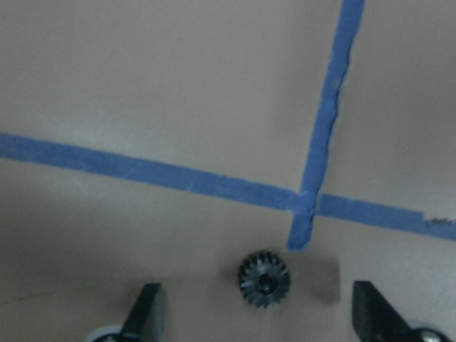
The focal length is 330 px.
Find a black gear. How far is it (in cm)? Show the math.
Position in the image: (265, 281)
Opposite edges: (252, 253), (275, 303)
Span in pixels = √((275 - 252)² + (303 - 253)²) = 55 px
Real span ≈ 2.5 cm
Depth = focal length · real span / span in pixels = 330 · 2.5 / 55 = 15.0 cm
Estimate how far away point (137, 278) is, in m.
0.14
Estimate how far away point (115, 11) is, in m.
0.14
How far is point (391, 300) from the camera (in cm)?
15.4
